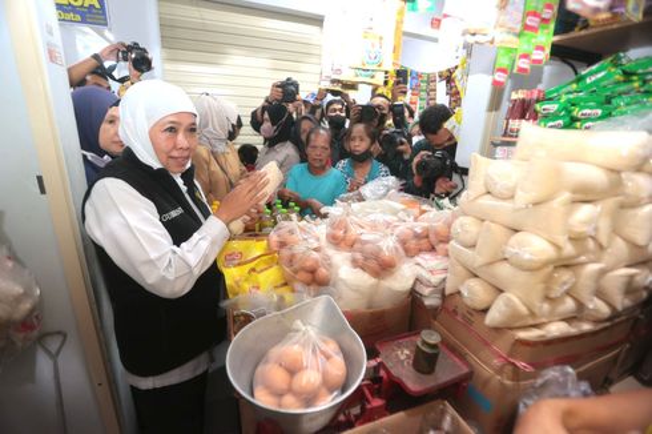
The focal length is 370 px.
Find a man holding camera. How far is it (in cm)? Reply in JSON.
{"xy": [433, 156], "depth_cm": 180.0}
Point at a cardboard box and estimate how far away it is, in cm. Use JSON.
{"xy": [527, 350], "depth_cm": 89.9}
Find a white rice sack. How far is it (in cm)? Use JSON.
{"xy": [584, 147], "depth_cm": 87.5}
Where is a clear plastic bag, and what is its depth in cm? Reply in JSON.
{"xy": [300, 370], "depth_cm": 75.1}
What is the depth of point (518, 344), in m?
0.899
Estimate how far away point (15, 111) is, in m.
1.055
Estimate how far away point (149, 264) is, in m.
0.944
